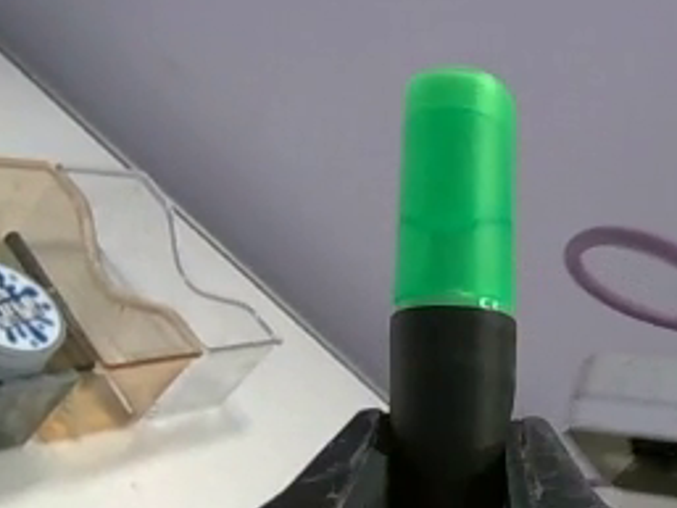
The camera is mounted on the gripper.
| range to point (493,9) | 80.5cm |
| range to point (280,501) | 10.7cm |
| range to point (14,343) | 49.5cm |
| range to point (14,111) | 82.4cm |
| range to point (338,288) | 89.9cm |
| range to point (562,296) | 83.7cm |
